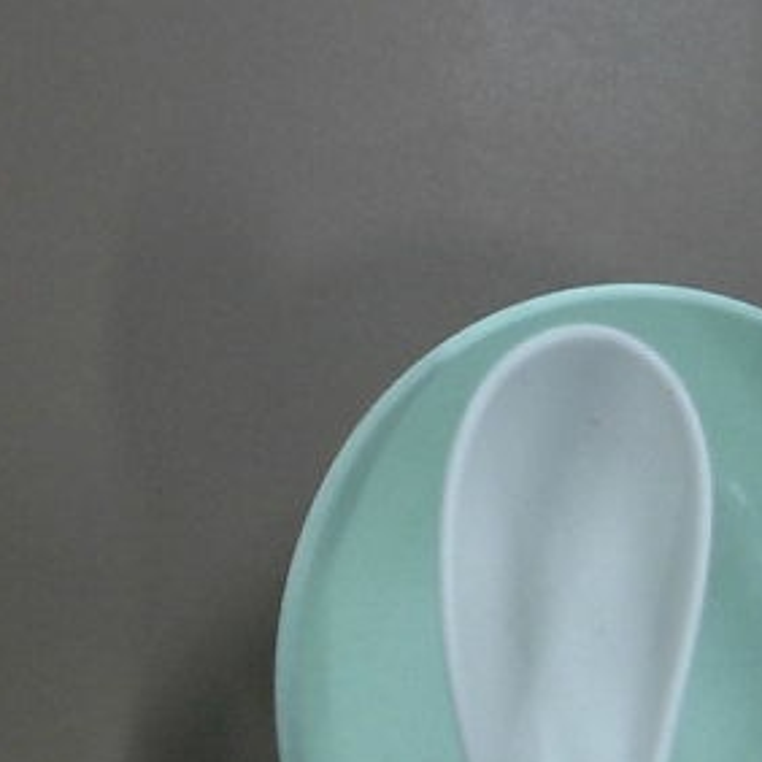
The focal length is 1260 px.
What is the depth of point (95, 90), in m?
0.278
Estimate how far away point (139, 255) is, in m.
0.270
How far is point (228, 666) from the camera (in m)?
0.250
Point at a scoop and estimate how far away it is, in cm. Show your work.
Position in the image: (579, 503)
Edge pixels: (444, 636), (693, 636)
Apparent size = 693 - 444 = 249 px
Actual size: about 3.3 cm
Depth = focal length * actual size / apparent size = 1260 * 3.3 / 249 = 16.7 cm
